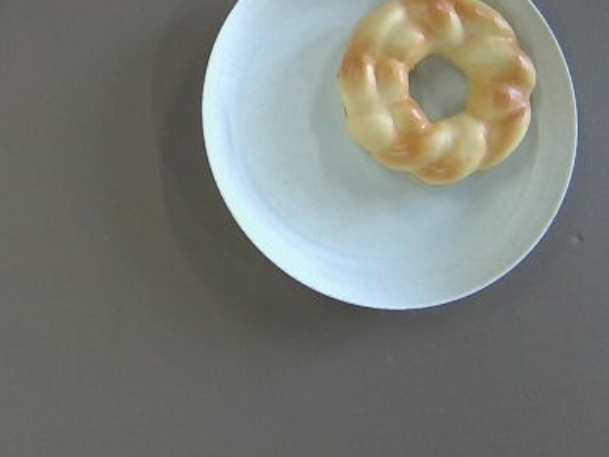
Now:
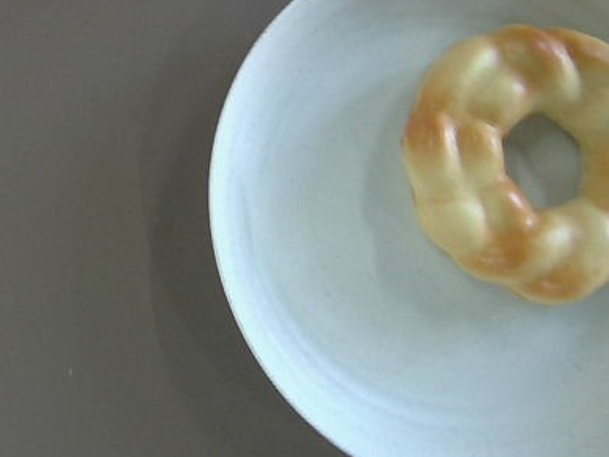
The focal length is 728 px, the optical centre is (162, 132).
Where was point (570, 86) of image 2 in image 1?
[456, 34]
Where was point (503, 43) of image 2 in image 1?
[409, 4]
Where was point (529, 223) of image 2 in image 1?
[423, 127]
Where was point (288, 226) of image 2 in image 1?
[259, 135]
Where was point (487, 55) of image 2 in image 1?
[398, 13]
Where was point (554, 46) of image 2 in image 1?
[446, 6]
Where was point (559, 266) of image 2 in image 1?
[443, 156]
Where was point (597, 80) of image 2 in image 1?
[475, 29]
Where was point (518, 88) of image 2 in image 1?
[419, 36]
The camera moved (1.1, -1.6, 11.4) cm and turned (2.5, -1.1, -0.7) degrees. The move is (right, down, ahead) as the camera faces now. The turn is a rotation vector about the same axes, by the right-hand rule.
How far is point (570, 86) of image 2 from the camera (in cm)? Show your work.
Same point in image 1: (456, 34)
Lens distortion: small
Corrected for the turn = (456, 34) rotated by (-2.5, 1.1, 0.7) degrees = (472, 69)
Disparity in x = 472 - 570 = -98 px
Pixels from centre = 472 - 162 = 310 px
Depth = (focal length · move right - pixels from centre · move ahead) / disparity = (728 · 1.1 - 310 · 11.4) / (-98) = (800.8 - 3534) / (-98) = -2733.2 / (-98) = 27.9 cm
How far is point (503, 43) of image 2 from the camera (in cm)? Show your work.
Same point in image 1: (409, 4)
Lens distortion: small
Corrected for the turn = (409, 4) rotated by (-2.5, 1.1, 0.7) degrees = (424, 39)
Disparity in x = 424 - 503 = -79 px
Pixels from centre = 424 - 162 = 262 px
Depth = (focal length · move right - pixels from centre · move ahead) / disparity = (728 · 1.1 - 262 · 11.4) / (-79) = (800.8 - 2986.8) / (-79) = -2186 / (-79) = 27.7 cm
